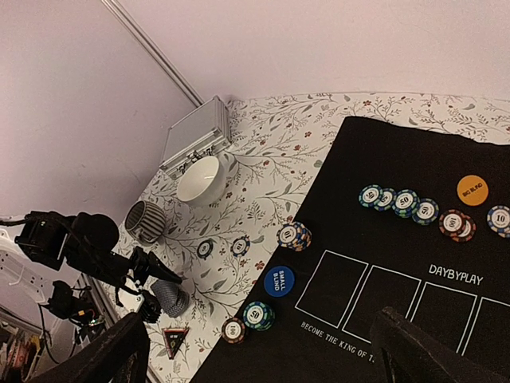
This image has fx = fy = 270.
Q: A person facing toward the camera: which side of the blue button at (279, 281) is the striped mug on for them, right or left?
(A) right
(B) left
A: A
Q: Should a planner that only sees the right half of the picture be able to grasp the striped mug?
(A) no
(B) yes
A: A
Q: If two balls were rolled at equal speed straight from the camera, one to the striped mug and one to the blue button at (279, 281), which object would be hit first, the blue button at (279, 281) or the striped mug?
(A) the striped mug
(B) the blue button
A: B
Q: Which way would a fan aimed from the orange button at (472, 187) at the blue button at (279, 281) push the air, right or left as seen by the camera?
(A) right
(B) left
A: B
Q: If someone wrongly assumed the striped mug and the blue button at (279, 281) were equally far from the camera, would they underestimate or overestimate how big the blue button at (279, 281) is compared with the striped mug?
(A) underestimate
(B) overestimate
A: B
